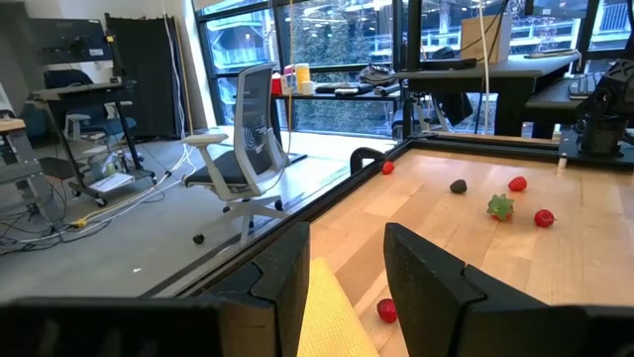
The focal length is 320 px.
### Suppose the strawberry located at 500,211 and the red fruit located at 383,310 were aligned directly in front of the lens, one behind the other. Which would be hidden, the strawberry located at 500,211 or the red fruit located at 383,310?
the strawberry

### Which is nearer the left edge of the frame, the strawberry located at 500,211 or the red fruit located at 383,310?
the red fruit

